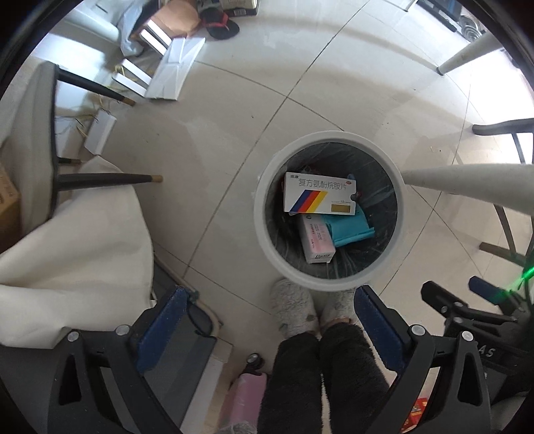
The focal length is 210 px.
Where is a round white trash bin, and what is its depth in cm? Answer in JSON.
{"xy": [263, 217], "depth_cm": 30.2}
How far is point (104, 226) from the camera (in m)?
0.350
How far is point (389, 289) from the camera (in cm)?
59.7
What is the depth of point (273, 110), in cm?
53.9
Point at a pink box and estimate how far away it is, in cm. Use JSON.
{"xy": [317, 241], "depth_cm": 34.2}
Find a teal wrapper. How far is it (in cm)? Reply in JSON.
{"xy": [350, 228], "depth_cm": 35.3}
